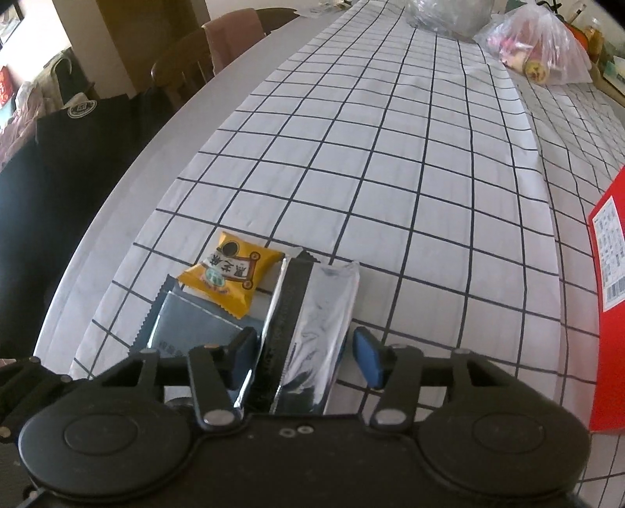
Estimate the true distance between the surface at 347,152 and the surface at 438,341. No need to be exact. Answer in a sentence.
I'd say 17 cm.
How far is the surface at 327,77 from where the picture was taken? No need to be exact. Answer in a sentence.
It's 32 cm away.
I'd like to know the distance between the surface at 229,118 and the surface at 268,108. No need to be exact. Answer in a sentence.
That's roughly 5 cm.
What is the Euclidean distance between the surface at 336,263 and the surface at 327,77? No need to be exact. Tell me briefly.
Approximately 27 cm.
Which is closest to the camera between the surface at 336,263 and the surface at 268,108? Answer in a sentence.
The surface at 336,263 is nearer.
